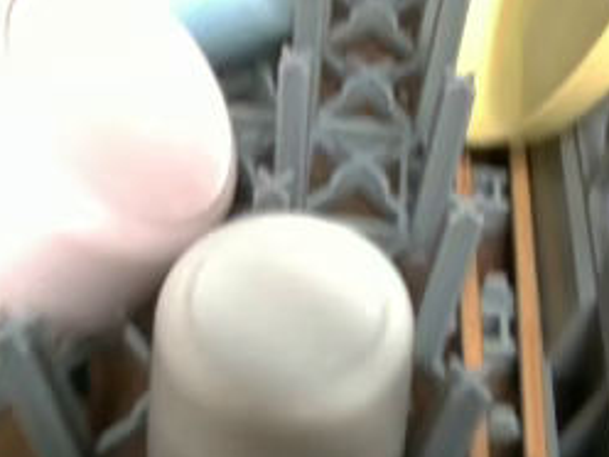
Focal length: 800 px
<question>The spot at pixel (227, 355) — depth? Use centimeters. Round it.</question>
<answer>around 16 centimeters</answer>
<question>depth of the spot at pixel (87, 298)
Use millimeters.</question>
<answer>around 227 millimeters</answer>
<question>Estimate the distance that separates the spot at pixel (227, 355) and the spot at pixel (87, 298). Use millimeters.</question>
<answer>around 77 millimeters</answer>
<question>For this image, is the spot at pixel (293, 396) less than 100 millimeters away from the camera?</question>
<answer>no</answer>
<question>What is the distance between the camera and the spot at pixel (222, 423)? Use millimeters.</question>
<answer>around 161 millimeters</answer>
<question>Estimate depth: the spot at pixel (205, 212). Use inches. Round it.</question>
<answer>around 10 inches</answer>
